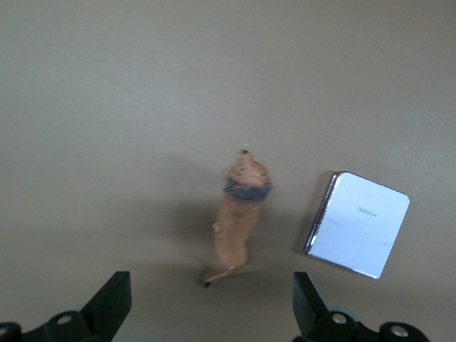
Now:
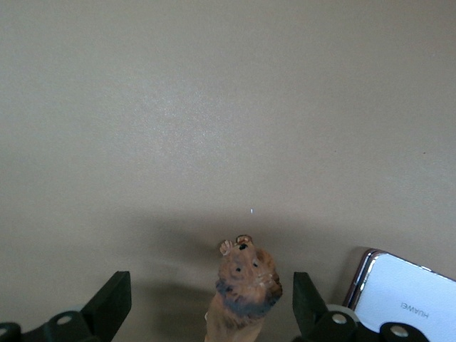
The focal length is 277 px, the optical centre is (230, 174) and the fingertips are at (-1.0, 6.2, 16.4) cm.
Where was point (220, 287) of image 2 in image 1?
[228, 184]
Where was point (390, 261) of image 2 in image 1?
[350, 177]
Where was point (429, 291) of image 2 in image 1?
[378, 198]
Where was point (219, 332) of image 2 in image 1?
[228, 222]
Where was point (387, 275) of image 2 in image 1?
[347, 187]
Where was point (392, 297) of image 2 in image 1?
[351, 203]
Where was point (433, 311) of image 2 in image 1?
[380, 212]
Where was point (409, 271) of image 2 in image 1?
[363, 184]
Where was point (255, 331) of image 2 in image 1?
[254, 218]
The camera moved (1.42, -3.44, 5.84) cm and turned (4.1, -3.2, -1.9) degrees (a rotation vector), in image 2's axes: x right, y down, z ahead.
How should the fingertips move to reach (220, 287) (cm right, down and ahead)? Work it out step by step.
Match in image 1: (228, 184)
Lens distortion: small
With the camera's turn undone = (228, 184) rotated by (-4.1, 3.2, 1.9) degrees = (243, 204)
Disparity in y = 204 - 287 = -83 px
Pixels from centre = 204 - 174 = 30 px
Depth = (focal length * move down - pixels from centre * move ahead) / disparity = (277 * (-3.44) - 30 * 5.84) / (-83) = (-952.88 - 175.2) / (-83) = -1128.08 / (-83) = 13.6 cm
Right of the camera = (x - centre x) * depth / focal length = (220 - 230) * 13.6 / 277 = -0.5 cm
Down from the camera = (y - centre y) * depth / focal length = (287 - 174) * 13.6 / 277 = 5.5 cm
From the fingertips = (right, down, depth) - fingertips = (-0.5, 5.5, 13.6) - (-1.0, 6.2, 16.4) = (0.5, -0.7, -2.8) cm
Between the fingers? maybe
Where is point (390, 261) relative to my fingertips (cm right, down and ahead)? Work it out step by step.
Match in image 1: (350, 177)
Lens distortion: small
With the camera's turn undone = (350, 177) rotated by (-4.1, 3.2, 1.9) degrees = (369, 202)
Disparity in y = 202 - 261 = -59 px
Pixels from centre = 202 - 174 = 28 px
Depth = (focal length * move down - pixels from centre * move ahead) / disparity = (277 * (-3.44) - 28 * 5.84) / (-59) = (-952.88 - 163.52) / (-59) = -1116.4 / (-59) = 18.9 cm
Right of the camera = (x - centre x) * depth / focal length = (390 - 230) * 18.9 / 277 = 10.9 cm
Down from the camera = (y - centre y) * depth / focal length = (261 - 174) * 18.9 / 277 = 5.9 cm
From the fingertips = (right, down, depth) - fingertips = (10.9, 5.9, 18.9) - (-1.0, 6.2, 16.4) = (11.9, -0.3, 2.5) cm
Between the fingers? no
